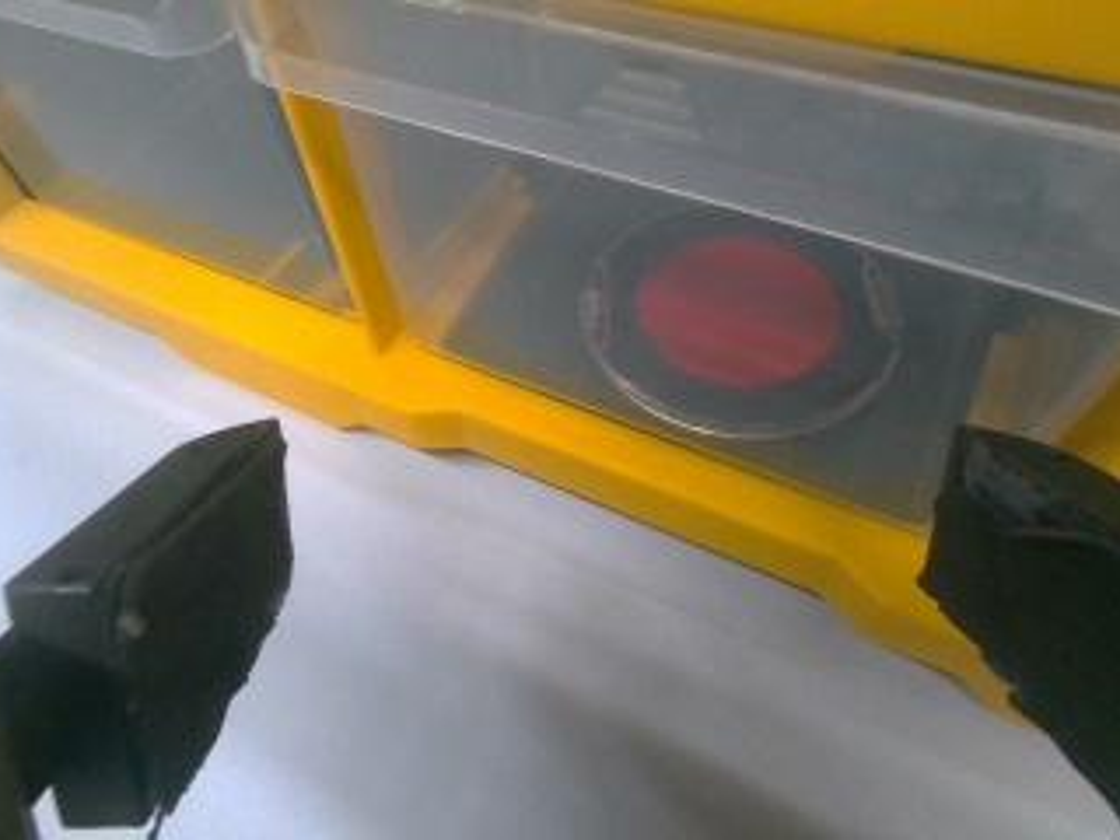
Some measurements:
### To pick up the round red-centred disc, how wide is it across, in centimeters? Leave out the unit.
3.1

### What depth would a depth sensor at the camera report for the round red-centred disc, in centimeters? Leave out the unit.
10.7

